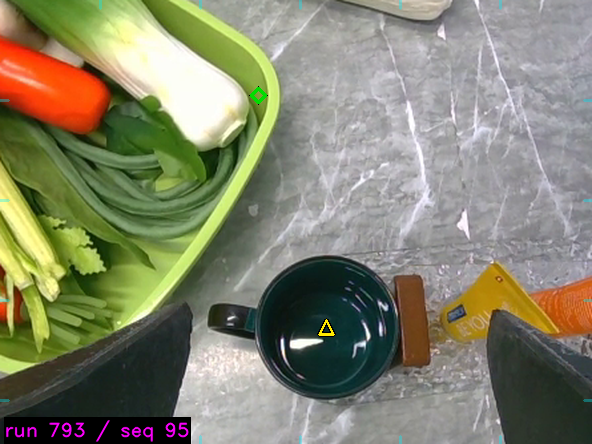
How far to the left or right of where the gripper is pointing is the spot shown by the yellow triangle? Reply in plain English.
Just about 2.0 cm left.
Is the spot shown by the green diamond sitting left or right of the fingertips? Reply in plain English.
It's left for the spot shown by the green diamond.
